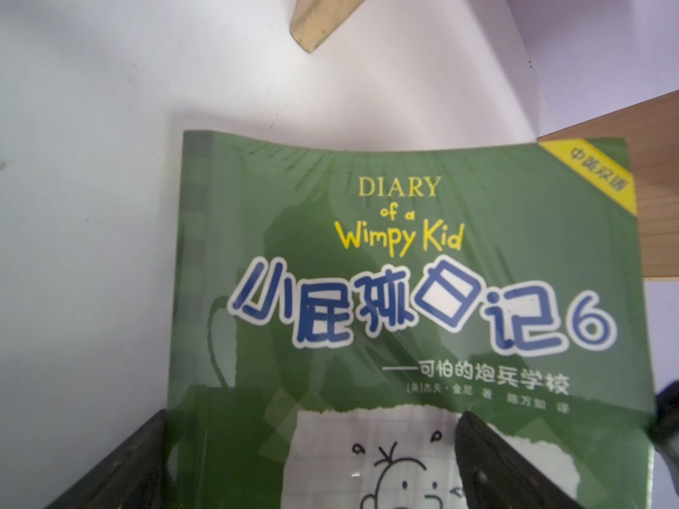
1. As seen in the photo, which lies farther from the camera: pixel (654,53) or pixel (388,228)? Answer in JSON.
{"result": "pixel (654,53)"}
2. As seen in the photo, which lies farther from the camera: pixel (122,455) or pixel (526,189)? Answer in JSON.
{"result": "pixel (526,189)"}
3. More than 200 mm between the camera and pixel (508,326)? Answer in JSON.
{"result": false}
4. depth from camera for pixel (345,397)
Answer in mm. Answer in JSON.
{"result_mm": 88}
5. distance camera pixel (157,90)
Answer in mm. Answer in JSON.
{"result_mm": 96}
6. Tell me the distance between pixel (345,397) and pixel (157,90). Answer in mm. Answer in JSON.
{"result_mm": 117}
